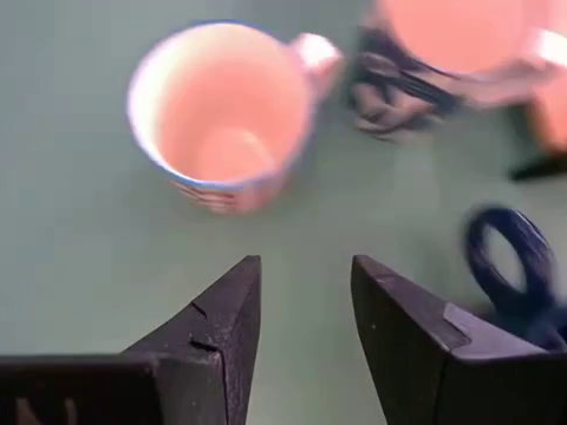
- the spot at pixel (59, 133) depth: 10.8 in
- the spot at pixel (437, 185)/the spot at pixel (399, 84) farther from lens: the spot at pixel (437, 185)
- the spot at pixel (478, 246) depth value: 9.6 in
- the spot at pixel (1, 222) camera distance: 10.2 in
